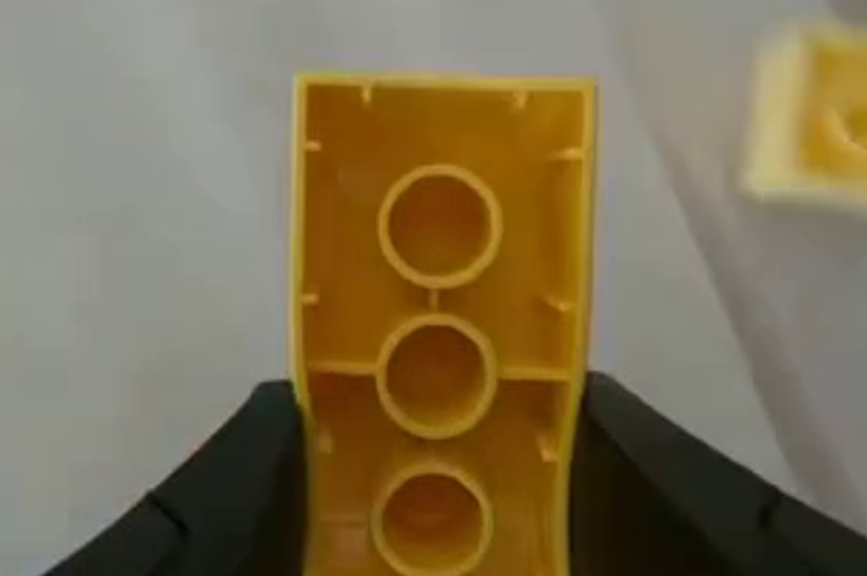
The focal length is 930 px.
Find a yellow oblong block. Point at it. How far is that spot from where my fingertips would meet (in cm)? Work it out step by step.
Where the fingertips would meet: at (435, 415), depth ≈ 11.0 cm
Yellow oblong block: at (440, 303), depth ≈ 10.0 cm
Ahead = object depth - fingertip depth = 10.0 - 11.0 = -1.0 cm
Right of the fingertips ≈ 0.0 cm
Down from the fingertips ≈ -1.4 cm
Straight-line distance = √(ahead² + right² + down²) = √((-1.0)² + 0.0² + (-1.4)²) = 1.7 cm
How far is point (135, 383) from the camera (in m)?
0.20
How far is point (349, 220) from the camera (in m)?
0.10
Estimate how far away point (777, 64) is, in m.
0.18
